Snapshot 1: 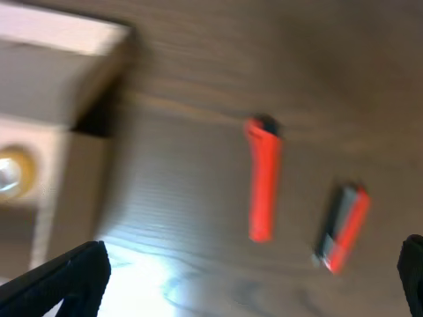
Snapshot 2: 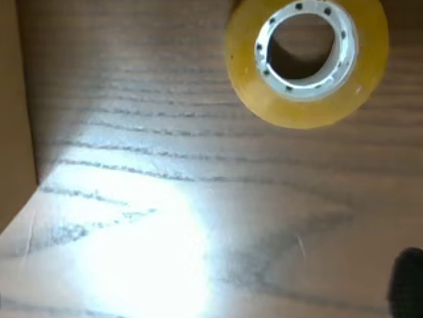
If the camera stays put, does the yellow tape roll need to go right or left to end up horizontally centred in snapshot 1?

right

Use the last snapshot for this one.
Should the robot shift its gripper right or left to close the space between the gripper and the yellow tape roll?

right

